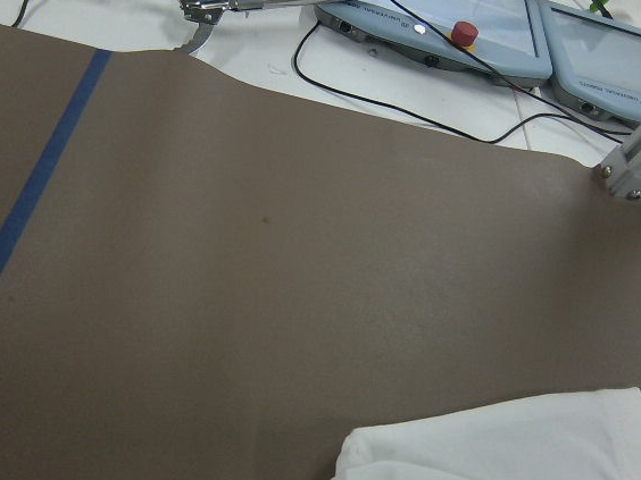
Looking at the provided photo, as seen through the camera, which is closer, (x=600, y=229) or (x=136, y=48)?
(x=600, y=229)

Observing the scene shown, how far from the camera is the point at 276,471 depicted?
0.220m

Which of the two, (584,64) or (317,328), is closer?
(317,328)

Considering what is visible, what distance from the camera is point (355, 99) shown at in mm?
561

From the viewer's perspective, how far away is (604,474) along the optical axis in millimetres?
250

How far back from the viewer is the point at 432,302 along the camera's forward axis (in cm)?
29.5

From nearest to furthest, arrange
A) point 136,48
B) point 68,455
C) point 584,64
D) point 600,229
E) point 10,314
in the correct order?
1. point 68,455
2. point 10,314
3. point 600,229
4. point 136,48
5. point 584,64

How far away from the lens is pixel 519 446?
0.248 metres

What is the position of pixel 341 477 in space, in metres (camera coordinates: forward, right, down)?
(0.212, 0.009, 0.097)

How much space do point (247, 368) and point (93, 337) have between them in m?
0.070

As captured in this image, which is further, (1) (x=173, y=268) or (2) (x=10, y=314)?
(1) (x=173, y=268)

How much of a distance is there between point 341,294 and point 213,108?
0.153 m

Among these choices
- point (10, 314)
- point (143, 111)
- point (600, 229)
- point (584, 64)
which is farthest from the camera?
point (584, 64)

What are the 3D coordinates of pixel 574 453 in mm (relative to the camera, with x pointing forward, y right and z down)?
(253, 123, 103)

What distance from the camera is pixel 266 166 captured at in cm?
32.5

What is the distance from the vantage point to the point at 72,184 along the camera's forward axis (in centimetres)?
28.1

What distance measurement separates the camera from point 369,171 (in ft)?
1.133

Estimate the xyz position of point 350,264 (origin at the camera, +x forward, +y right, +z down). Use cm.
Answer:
(29.6, 1.7, 1.4)

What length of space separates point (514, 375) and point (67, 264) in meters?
0.234

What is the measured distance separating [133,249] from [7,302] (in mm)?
61

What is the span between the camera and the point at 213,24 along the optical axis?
0.533 meters

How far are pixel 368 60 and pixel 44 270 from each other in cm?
46.1

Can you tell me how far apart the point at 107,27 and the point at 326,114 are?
0.296 m
